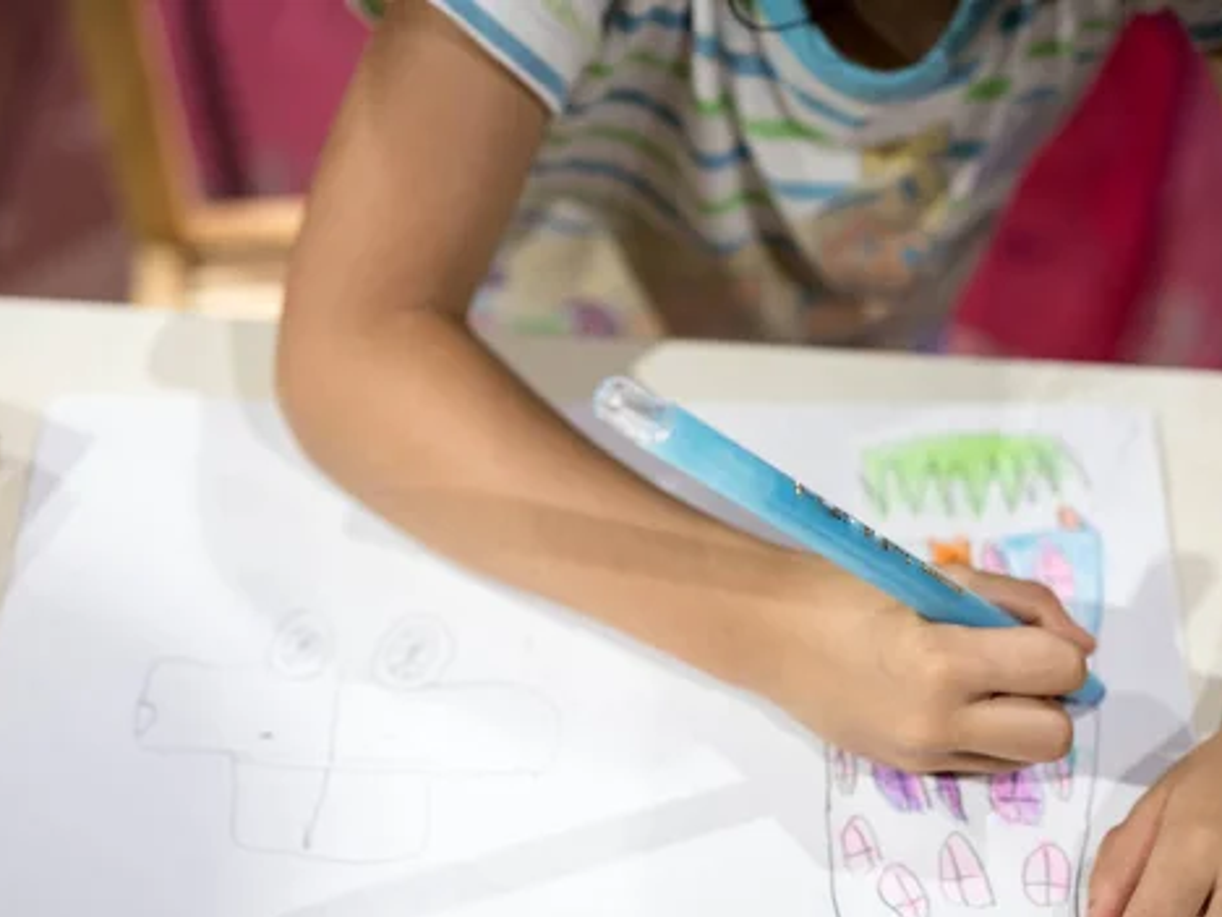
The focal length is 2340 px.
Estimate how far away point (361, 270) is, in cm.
66.2
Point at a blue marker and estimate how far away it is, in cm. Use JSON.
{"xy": [797, 508], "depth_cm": 56.3}
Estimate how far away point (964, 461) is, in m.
0.69
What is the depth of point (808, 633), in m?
0.63
